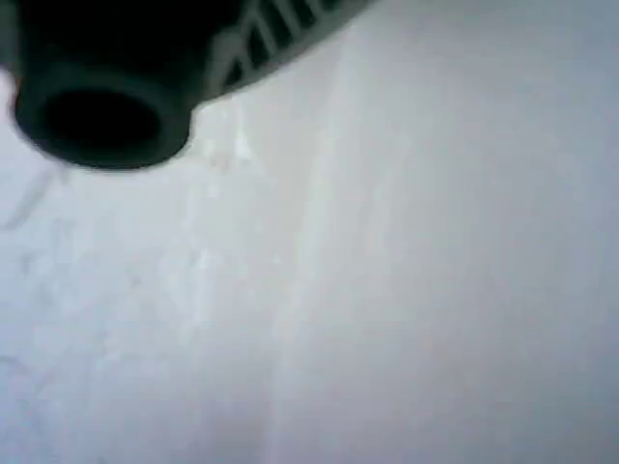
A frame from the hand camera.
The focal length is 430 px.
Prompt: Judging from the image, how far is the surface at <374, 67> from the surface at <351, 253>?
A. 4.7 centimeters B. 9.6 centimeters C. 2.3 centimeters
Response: B

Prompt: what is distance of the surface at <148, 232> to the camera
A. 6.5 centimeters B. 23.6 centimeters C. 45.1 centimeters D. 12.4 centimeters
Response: B

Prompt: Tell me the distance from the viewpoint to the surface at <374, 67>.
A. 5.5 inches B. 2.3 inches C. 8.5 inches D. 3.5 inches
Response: C

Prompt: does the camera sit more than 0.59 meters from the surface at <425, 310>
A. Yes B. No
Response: B

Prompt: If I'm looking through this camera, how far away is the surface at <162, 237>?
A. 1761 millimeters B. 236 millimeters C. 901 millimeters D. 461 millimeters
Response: B

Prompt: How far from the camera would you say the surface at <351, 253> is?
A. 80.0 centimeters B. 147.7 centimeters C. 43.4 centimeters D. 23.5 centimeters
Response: D

